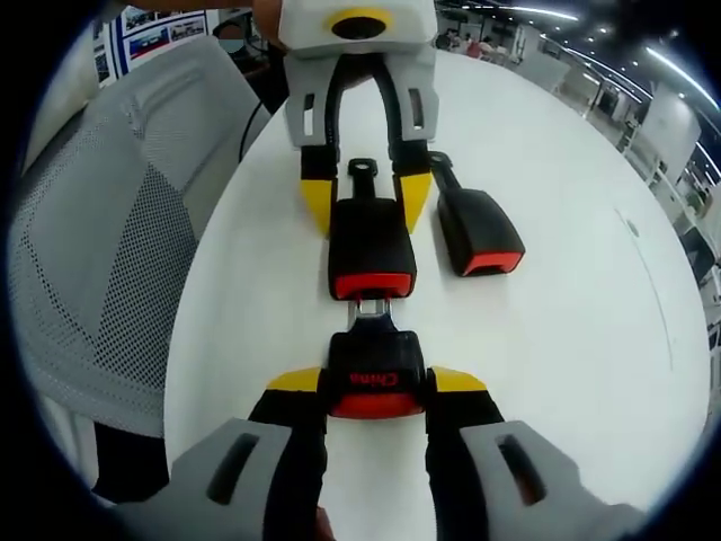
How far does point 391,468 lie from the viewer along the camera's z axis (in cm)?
10.1

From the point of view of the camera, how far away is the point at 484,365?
0.135 m

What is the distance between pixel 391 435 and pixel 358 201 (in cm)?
15.5

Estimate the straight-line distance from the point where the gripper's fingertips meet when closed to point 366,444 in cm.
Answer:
4.1

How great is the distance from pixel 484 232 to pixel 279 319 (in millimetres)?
152

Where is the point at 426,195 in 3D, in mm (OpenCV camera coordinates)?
(41, -52, 157)

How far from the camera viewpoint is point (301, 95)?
10.9 centimetres

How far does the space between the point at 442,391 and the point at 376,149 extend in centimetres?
25.6

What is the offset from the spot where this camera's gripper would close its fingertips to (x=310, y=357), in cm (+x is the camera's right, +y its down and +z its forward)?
(-3.8, -0.8, 1.0)

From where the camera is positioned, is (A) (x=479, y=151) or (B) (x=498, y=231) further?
(A) (x=479, y=151)

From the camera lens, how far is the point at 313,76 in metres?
0.102

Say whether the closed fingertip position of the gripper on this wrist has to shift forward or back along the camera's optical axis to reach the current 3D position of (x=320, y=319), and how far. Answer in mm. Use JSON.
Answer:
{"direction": "forward", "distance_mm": 24}

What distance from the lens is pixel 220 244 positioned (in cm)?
17.7

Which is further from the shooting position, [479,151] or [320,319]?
[479,151]

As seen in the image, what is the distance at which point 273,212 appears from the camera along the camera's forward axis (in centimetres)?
19.7

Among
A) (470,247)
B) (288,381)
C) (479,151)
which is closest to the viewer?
(288,381)

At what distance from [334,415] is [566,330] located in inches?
7.64

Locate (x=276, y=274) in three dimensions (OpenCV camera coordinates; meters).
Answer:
(-0.066, 0.003, 0.165)

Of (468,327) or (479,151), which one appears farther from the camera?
(479,151)

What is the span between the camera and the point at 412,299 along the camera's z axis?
0.524ft

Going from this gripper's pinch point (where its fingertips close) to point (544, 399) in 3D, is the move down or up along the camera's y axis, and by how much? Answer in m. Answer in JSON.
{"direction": "down", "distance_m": 0.033}

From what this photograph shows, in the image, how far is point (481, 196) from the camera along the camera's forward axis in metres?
0.176

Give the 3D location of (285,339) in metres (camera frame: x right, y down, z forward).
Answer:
(-0.051, 0.044, 0.141)

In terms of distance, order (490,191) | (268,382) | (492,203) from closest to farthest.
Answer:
(268,382) < (492,203) < (490,191)

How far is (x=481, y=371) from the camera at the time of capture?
0.438 feet

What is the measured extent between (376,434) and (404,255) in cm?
10.8

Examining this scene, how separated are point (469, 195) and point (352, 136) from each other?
17.6cm
